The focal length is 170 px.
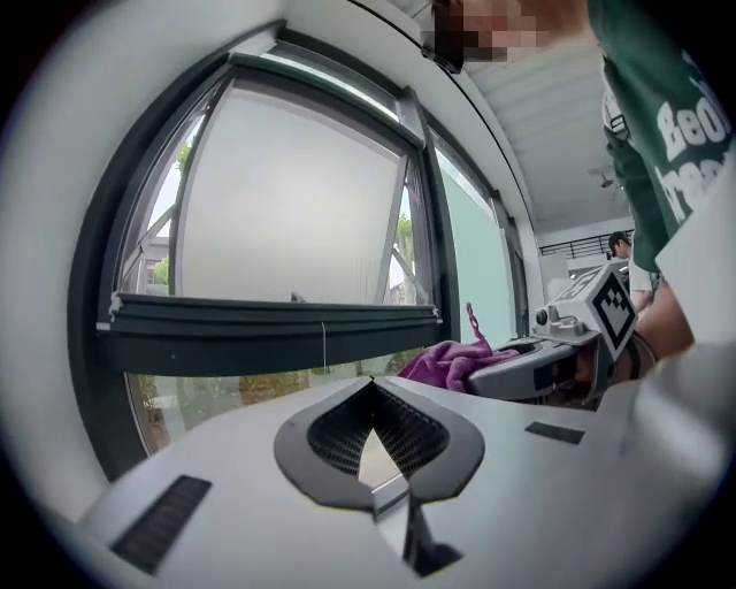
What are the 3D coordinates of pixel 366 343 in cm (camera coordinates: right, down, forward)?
(-0.5, 11.7, 39.1)

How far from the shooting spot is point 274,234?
47.5cm

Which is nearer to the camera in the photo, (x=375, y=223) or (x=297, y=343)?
(x=297, y=343)

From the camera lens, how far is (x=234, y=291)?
40.2cm

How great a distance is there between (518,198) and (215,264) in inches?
121.24

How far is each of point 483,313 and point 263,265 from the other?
4.077 feet

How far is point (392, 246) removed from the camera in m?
0.696

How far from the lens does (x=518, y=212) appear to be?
2.057 meters

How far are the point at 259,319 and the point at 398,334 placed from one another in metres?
0.331

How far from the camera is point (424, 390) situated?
8.5cm

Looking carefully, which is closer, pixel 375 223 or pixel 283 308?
pixel 283 308

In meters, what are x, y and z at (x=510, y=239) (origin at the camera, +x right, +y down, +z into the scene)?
(1.644, -0.617, 1.646)

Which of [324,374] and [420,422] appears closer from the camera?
[420,422]

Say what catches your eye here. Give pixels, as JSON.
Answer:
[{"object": "cloth", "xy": [451, 362]}]

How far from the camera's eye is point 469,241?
1010 mm

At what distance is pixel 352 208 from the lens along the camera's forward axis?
1.996 ft

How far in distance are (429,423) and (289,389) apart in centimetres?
39.8

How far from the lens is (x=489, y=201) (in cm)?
170.8
